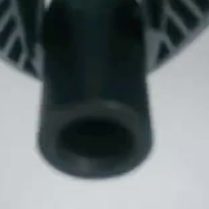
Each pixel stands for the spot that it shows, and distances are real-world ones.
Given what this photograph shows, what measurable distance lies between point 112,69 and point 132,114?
0.039 ft

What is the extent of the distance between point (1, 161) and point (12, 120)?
3.8 centimetres

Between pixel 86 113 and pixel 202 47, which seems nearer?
pixel 86 113

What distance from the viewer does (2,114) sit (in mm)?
236

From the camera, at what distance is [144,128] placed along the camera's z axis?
0.258ft

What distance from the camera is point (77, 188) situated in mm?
262

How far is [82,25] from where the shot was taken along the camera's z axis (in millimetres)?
82

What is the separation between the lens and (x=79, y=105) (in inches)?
2.81

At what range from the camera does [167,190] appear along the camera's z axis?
0.909ft

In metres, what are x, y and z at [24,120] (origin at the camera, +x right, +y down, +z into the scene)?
(-0.064, 0.013, 0.240)

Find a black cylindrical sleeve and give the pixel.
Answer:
(95, 119)

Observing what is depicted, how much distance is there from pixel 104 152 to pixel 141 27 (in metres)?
0.037

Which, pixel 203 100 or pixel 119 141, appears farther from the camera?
pixel 203 100

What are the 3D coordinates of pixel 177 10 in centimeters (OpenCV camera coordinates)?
(1.7, -2.2, 7.7)

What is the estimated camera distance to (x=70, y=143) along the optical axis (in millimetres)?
86

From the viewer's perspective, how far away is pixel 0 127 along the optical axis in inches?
9.38

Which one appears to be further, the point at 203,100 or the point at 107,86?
the point at 203,100
